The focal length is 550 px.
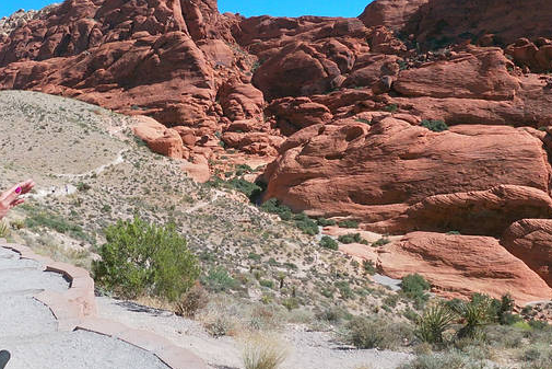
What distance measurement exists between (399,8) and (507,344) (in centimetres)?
5411

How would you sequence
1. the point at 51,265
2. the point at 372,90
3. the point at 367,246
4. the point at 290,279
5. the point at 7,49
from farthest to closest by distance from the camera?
the point at 7,49 > the point at 372,90 > the point at 367,246 > the point at 290,279 > the point at 51,265

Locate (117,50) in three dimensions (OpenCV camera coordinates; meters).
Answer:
(-16.44, -13.92, 55.70)

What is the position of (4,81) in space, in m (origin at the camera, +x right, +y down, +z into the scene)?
(-32.79, -12.62, 62.53)

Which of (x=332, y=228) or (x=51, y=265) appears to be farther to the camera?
(x=332, y=228)

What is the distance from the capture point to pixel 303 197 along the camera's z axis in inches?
1313

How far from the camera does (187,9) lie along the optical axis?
209 ft

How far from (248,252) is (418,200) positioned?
35.1ft

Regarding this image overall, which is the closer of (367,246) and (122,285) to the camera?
(122,285)

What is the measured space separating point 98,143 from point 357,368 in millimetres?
35134

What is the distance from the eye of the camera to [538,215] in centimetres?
3015

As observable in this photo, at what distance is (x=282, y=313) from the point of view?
1266 cm

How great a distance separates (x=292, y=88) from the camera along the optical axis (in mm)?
53189

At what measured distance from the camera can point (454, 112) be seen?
3704cm

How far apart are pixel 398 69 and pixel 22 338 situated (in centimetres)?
4636

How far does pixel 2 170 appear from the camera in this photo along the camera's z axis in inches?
1201

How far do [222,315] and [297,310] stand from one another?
5.07 metres

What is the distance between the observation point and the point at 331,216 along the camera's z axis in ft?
105

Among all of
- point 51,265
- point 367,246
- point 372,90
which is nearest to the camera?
point 51,265

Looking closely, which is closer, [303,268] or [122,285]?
[122,285]

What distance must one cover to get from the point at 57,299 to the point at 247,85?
4790 cm

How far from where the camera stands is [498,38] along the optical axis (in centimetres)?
5077

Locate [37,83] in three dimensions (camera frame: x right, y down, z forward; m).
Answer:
(-26.78, -11.45, 58.78)
